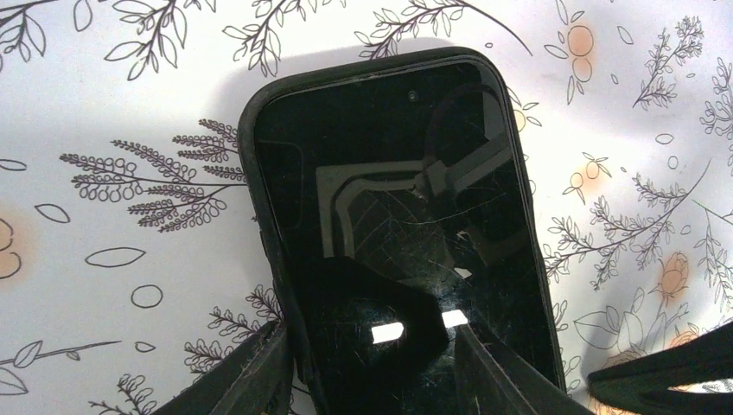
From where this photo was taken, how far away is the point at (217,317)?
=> 3.6 inches
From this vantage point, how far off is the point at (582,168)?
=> 5.3 inches
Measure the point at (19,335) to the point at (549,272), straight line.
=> 5.8 inches
